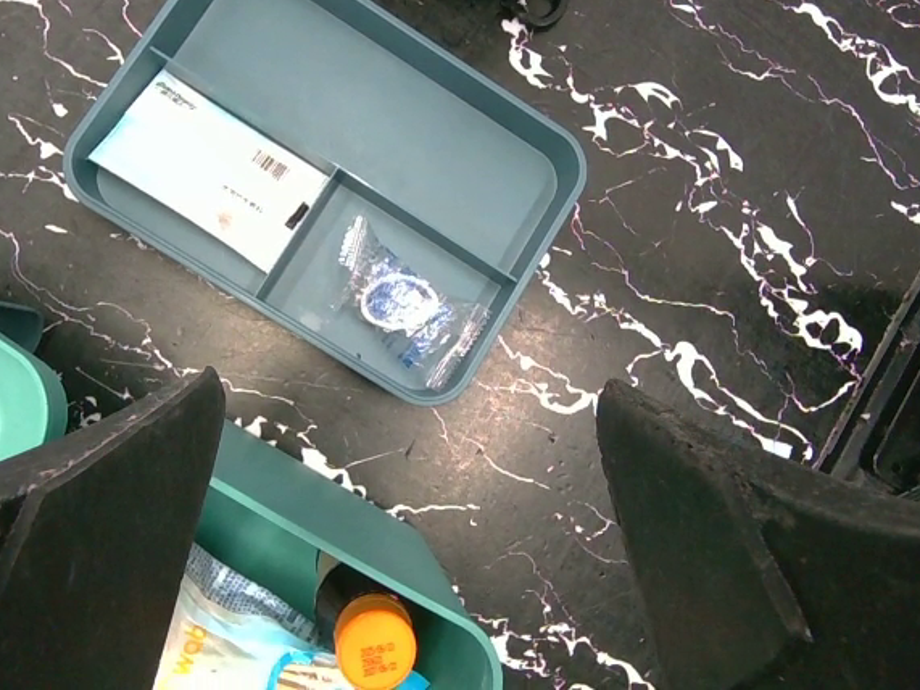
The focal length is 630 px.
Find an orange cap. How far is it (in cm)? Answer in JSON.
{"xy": [377, 648], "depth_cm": 22.0}
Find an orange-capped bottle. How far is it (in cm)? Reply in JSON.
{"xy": [366, 618], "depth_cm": 22.1}
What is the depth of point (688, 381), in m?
0.349
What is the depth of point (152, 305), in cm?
31.2
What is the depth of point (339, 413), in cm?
32.2
